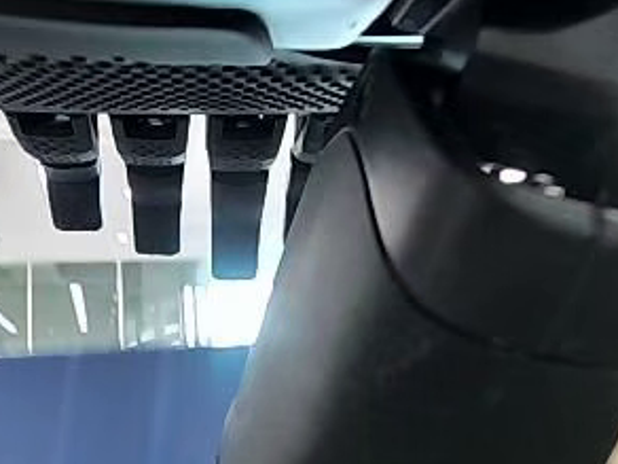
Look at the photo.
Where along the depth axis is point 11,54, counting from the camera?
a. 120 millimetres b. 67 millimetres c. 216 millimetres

b.

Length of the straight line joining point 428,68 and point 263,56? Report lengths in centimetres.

1.7 centimetres

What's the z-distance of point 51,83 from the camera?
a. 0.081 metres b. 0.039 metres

a.

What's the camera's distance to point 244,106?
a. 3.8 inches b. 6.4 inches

a.

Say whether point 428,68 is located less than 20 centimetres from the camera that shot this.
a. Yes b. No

a.

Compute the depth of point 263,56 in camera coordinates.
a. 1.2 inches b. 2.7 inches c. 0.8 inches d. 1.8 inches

b.

